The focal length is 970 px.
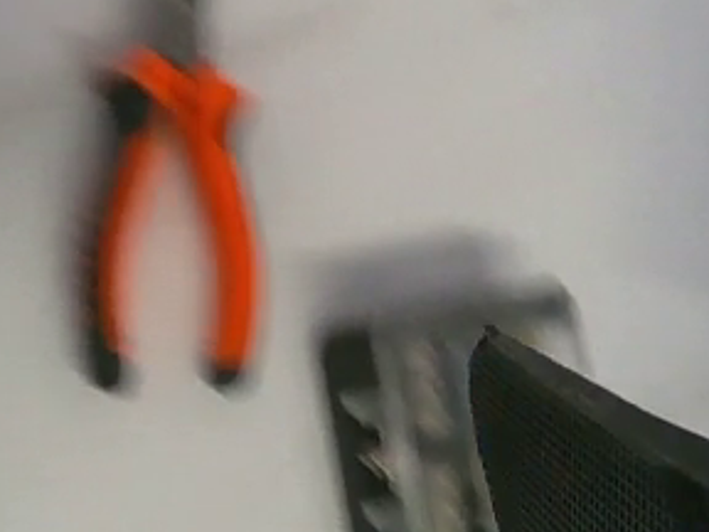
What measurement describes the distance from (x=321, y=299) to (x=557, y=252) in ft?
0.385

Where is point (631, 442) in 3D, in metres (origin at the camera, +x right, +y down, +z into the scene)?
(0.028, 0.018, 0.106)

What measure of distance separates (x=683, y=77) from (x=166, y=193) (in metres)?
0.272

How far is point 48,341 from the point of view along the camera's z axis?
0.854 ft

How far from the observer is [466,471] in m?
0.318

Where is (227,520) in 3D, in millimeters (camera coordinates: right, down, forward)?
(-39, 77, 291)

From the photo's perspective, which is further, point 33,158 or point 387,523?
point 387,523

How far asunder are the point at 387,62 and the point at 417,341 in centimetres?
10.2

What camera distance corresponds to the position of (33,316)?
0.258m

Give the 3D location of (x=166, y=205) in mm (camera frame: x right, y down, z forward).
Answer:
(-57, -18, 288)

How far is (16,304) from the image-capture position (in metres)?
0.256

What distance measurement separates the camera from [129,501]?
10.69 inches

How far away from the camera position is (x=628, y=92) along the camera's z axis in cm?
43.4

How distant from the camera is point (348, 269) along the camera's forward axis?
0.330 m

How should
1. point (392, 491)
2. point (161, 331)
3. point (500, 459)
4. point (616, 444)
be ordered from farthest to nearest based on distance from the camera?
point (392, 491)
point (161, 331)
point (500, 459)
point (616, 444)

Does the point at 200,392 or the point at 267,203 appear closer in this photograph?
the point at 200,392

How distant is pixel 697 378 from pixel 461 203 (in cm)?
15.1

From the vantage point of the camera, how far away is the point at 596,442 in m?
0.109

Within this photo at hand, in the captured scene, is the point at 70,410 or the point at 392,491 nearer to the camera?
the point at 70,410

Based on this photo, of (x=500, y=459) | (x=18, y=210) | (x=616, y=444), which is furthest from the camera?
(x=18, y=210)

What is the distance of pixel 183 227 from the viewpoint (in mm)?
291

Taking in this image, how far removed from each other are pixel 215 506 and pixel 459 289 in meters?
0.124

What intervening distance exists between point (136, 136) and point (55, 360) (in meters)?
0.067
